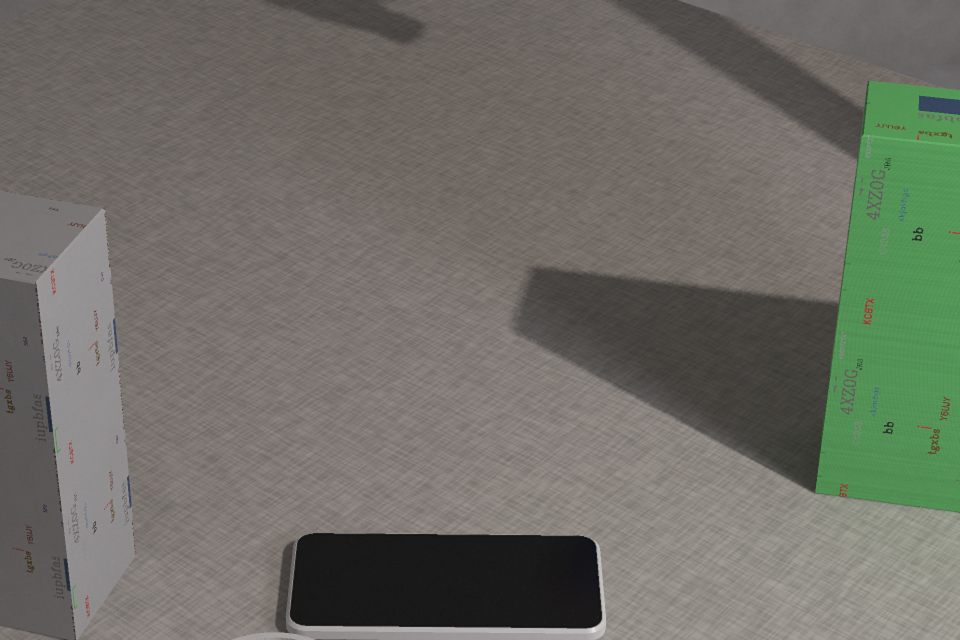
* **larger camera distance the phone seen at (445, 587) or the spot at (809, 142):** the spot at (809, 142)
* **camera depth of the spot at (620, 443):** 1.152 metres
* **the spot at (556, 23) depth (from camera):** 1.602 metres
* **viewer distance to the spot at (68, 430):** 0.958 metres
